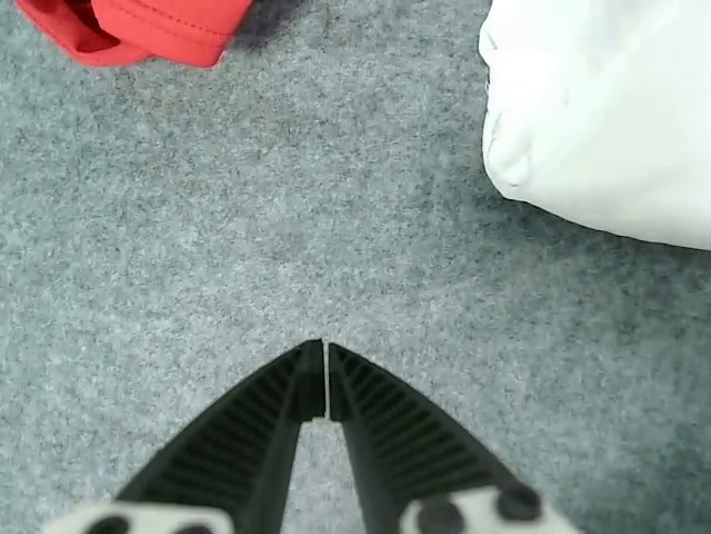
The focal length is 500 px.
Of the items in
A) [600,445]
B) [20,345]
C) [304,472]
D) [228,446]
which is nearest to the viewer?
[228,446]

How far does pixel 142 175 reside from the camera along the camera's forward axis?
240 millimetres

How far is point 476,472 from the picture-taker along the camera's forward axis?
0.279 feet

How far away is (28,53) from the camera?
248mm

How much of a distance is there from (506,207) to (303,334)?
4.13 inches

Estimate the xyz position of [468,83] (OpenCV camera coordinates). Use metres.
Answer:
(0.048, -0.076, 0.210)

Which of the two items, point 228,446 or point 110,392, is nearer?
point 228,446

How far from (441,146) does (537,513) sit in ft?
0.541

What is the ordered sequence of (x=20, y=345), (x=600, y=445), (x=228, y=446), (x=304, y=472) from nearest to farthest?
(x=228, y=446) → (x=600, y=445) → (x=304, y=472) → (x=20, y=345)

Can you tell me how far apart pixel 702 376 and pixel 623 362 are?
30 mm

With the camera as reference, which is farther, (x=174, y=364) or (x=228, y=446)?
(x=174, y=364)

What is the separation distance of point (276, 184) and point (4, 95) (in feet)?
0.494

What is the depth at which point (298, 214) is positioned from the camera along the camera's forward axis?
227 mm

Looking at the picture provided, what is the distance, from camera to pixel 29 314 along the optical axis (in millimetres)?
256

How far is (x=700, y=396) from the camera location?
7.91 inches

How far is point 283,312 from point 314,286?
0.063 feet

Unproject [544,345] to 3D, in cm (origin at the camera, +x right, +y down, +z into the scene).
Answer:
(8.0, 3.2, 21.0)

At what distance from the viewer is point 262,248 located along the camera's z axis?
0.759 ft

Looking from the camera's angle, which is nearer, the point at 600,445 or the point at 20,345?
the point at 600,445

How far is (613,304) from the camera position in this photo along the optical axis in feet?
0.671

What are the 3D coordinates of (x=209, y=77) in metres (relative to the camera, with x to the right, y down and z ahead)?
(-0.066, -0.087, 0.231)

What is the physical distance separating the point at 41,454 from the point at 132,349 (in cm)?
7.8

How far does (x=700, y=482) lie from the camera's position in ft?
0.665
